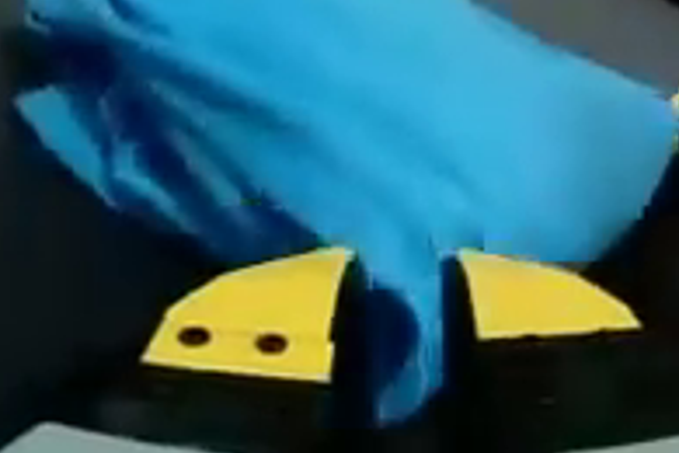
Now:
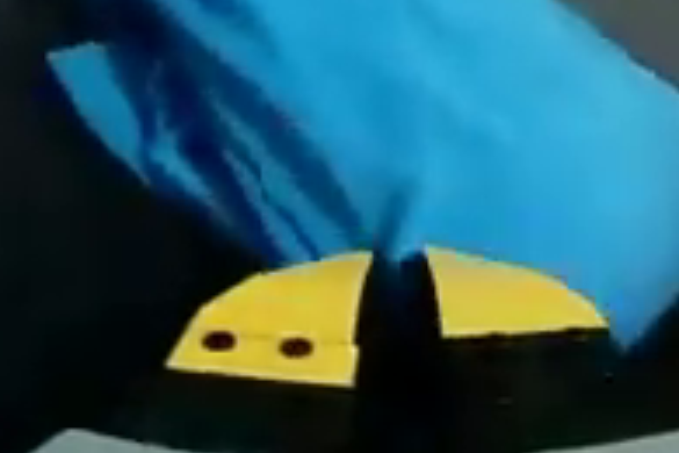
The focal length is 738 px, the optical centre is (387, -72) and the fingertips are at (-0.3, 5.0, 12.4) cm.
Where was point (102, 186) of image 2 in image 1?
[78, 215]
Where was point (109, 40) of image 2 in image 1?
[66, 81]
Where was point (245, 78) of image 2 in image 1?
[198, 103]
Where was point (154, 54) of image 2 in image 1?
[107, 86]
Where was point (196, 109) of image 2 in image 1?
[154, 131]
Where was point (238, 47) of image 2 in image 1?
[187, 76]
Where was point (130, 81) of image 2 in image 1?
[87, 114]
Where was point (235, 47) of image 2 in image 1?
[184, 76]
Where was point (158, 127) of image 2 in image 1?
[116, 148]
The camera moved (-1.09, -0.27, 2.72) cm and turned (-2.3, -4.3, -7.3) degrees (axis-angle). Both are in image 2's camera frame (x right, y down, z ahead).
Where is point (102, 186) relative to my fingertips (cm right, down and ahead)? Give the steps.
Match in image 1: (78, 215)
Lens distortion: too large to triangulate
Depth ~ 14.4 cm
Right of the camera ~ -6.1 cm
Down from the camera ~ 5.6 cm
Offset = (right, down, depth) - fingertips = (-6.1, 5.6, 14.4) - (-0.3, 5.0, 12.4) = (-5.8, 0.6, 2.0) cm
Is that point where the fingertips would close? no
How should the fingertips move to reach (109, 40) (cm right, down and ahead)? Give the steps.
Match in image 1: (66, 81)
Lens distortion: too large to triangulate
Depth ~ 17.8 cm
Right of the camera ~ -7.1 cm
Down from the camera ~ 2.9 cm
Offset = (right, down, depth) - fingertips = (-7.1, 2.9, 17.8) - (-0.3, 5.0, 12.4) = (-6.8, -2.1, 5.4) cm
Is that point where the fingertips would close? no
